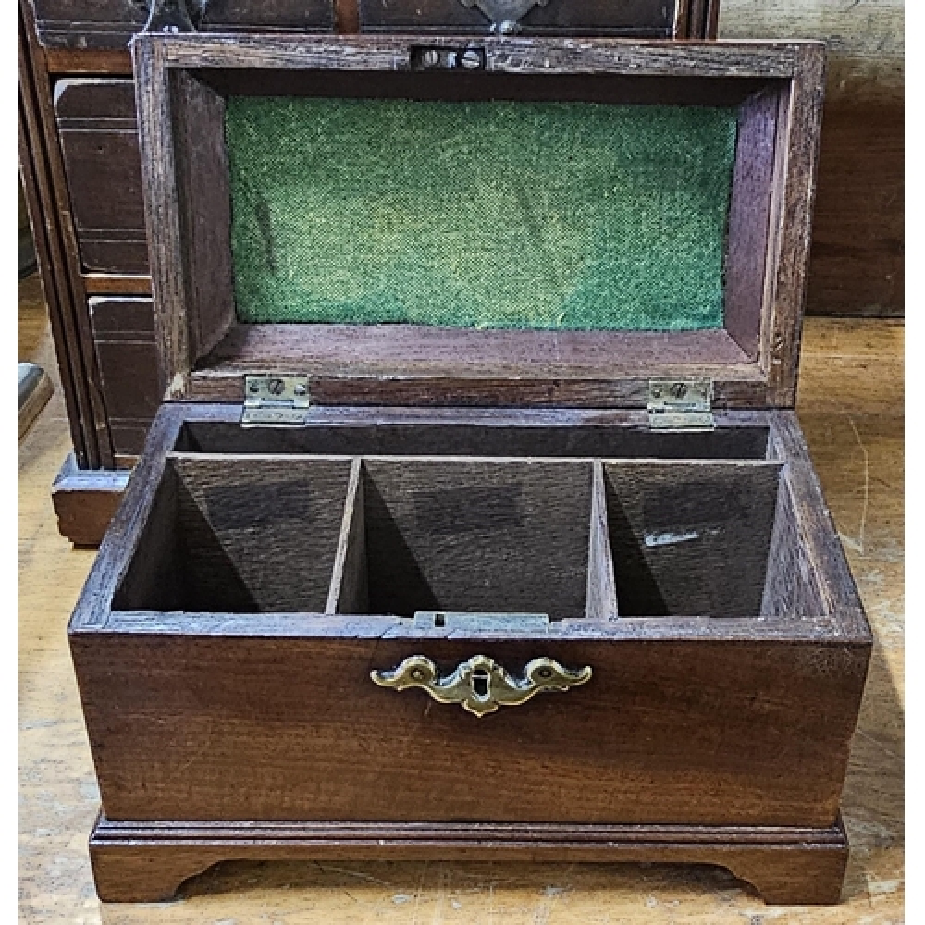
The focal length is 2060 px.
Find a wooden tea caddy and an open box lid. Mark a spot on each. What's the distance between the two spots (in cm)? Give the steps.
Wooden tea caddy: at (470, 531), depth ≈ 72.3 cm
Open box lid: at (483, 202), depth ≈ 73.7 cm
Difference in the image plane ≈ 11.7 cm
Depth difference = 73.7 − 72.3 = 1.4 cm
Total distance = √(difference in the image plane² + depth difference²) = √(11.7² + 1.4²) = 11.8 cm
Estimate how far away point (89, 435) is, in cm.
81.2
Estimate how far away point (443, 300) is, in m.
0.75
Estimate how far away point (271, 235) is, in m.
0.74
